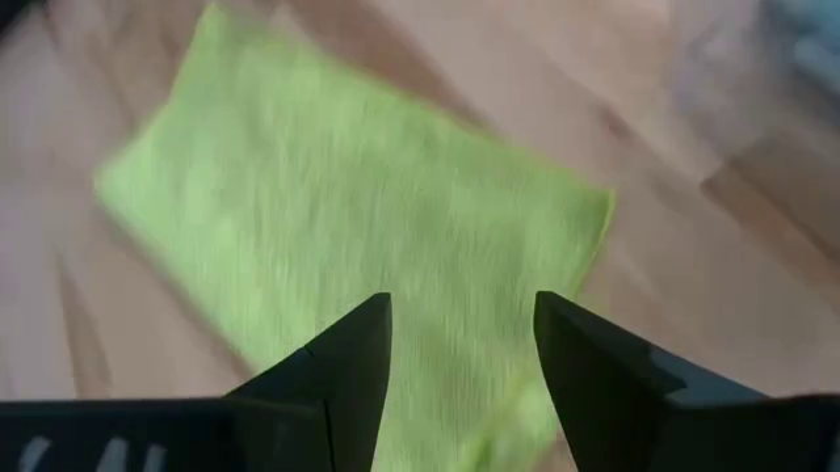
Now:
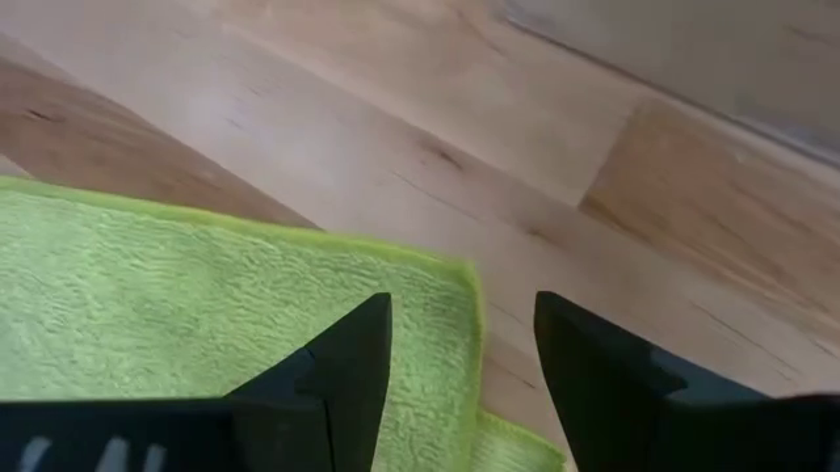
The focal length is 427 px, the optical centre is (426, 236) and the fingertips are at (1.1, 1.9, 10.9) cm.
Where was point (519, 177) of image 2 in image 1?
[659, 153]
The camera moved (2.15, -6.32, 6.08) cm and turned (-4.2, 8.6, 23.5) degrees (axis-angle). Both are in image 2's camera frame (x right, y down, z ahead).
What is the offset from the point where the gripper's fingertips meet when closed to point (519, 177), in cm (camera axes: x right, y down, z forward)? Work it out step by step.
Match in image 1: (659, 153)
Lens distortion: small
Without the rotation = (659, 153) rotated by (4.2, -8.6, -23.5) degrees = (532, 56)
Disparity in y = 56 - 177 = -121 px
Pixels from centre = 56 - 236 = -180 px
Depth = (focal length · move down - pixels from centre · move ahead) / disparity = (427 · (-6.32) - (-180) · 6.08) / (-121) = (-2698.64 - (-1094.4)) / (-121) = -1604.24 / (-121) = 13.3 cm
Right of the camera = (x - centre x) · depth / focal length = (519 - 426) · 13.3 / 427 = 2.9 cm
Down from the camera = (y - centre y) · depth / focal length = (177 - 236) · 13.3 / 427 = -1.8 cm
Offset = (right, down, depth) - fingertips = (2.9, -1.8, 13.3) - (1.1, 1.9, 10.9) = (1.8, -3.7, 2.4) cm
Would closing now pinch that exact spot? no
